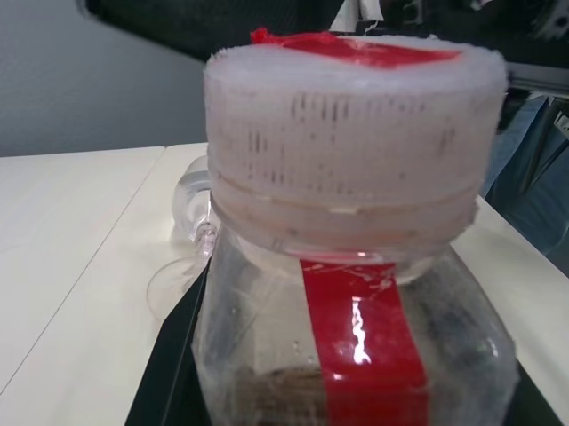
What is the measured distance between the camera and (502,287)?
26.6cm

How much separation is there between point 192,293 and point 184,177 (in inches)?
9.36

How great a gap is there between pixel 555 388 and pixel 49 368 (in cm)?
31.3

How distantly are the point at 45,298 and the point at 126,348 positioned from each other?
10.3 centimetres

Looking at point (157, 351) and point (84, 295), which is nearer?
point (157, 351)

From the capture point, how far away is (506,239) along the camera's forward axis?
316 millimetres

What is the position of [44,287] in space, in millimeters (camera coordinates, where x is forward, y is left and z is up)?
(296, 207, -62)

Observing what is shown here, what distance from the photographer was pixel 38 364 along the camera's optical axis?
0.764 ft

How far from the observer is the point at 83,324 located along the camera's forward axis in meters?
0.259

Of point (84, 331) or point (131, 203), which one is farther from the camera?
point (131, 203)

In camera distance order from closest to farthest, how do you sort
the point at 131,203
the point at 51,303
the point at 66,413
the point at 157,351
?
the point at 157,351 < the point at 66,413 < the point at 51,303 < the point at 131,203

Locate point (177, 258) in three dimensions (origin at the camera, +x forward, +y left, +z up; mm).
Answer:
(313, 97, -38)

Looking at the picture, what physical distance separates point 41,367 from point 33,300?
0.253 ft

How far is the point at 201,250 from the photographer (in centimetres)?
25.4

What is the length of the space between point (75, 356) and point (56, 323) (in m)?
0.042

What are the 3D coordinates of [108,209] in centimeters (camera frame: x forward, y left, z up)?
(40.1, 20.4, 0.7)

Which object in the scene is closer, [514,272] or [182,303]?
[182,303]

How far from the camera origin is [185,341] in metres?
0.065

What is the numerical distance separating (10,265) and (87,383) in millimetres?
183

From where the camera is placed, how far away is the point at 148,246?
0.334 metres

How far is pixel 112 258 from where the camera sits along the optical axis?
32.2 cm

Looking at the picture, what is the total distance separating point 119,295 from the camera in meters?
0.281

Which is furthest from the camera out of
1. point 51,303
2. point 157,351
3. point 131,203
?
point 131,203
